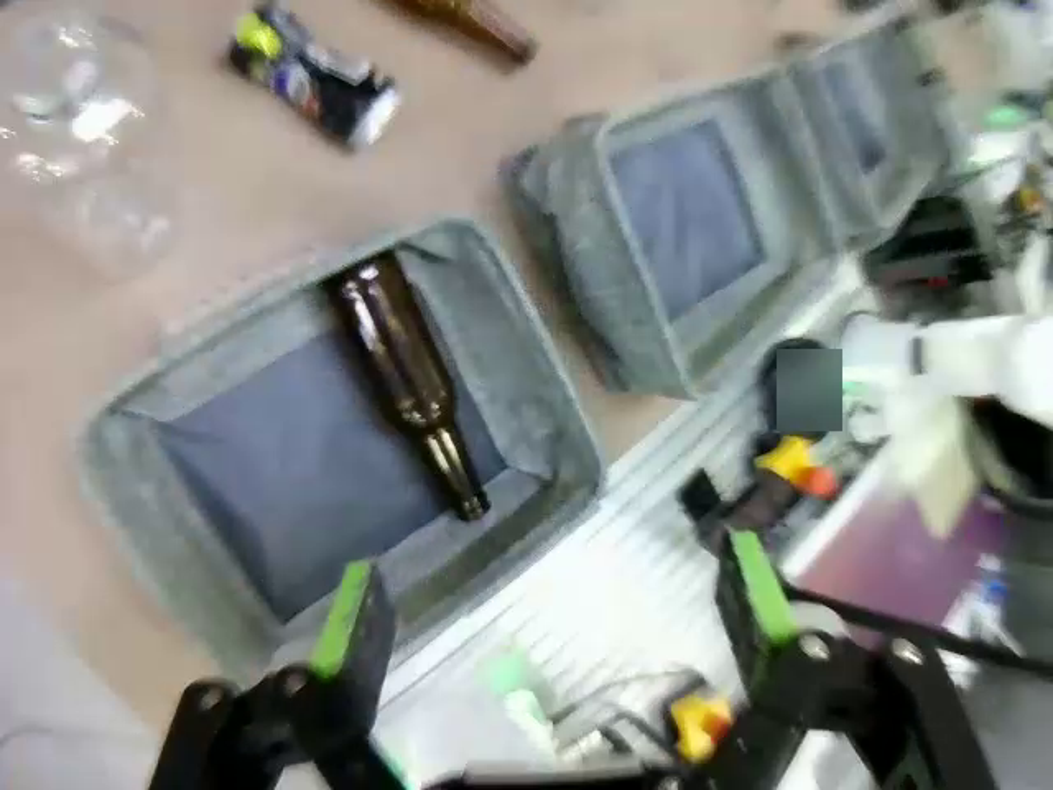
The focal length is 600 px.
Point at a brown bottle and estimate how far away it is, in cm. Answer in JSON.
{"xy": [408, 379], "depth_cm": 37.1}
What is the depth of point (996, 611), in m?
1.045
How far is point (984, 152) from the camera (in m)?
1.336
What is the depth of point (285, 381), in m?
0.380
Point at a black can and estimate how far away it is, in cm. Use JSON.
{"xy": [315, 78], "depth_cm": 34.3}
